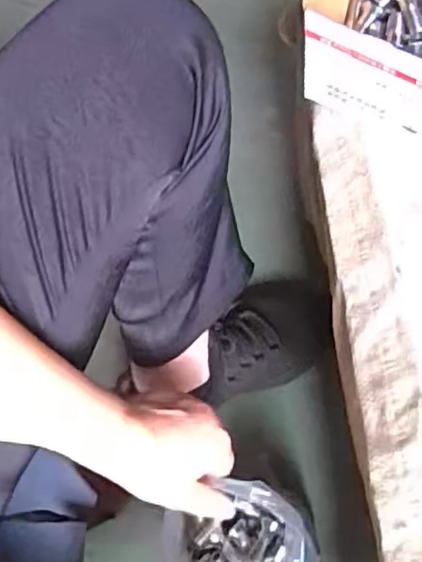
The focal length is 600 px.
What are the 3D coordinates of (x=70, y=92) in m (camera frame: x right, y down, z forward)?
(-0.084, -0.114, 0.360)

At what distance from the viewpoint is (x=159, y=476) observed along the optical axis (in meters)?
0.435

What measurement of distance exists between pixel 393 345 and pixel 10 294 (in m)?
0.236

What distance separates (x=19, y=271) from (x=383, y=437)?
23.9 cm

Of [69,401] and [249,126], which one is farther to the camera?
[249,126]

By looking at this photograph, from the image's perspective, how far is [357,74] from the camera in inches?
13.97

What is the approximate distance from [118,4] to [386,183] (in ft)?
0.664

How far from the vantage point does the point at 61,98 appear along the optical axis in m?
0.361

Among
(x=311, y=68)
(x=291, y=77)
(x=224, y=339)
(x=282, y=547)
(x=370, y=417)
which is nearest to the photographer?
(x=370, y=417)

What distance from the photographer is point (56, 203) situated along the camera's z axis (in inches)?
14.72

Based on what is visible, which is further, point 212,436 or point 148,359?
point 148,359

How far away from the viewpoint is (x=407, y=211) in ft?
1.207

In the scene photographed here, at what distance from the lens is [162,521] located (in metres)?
0.610

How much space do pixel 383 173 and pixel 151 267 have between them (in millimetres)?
182

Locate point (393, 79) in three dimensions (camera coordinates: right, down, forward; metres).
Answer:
(0.109, -0.121, 0.338)

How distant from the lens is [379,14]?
1.286 feet

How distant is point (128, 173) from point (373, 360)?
18.4 centimetres

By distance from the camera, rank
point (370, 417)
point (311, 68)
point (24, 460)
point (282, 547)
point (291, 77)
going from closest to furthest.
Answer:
point (370, 417), point (311, 68), point (24, 460), point (282, 547), point (291, 77)

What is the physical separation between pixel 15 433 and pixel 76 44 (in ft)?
0.785

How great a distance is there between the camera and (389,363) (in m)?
0.346

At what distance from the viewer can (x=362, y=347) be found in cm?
36.1

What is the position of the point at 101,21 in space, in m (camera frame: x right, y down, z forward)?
(-0.067, -0.160, 0.359)

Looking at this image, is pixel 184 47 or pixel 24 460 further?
pixel 24 460
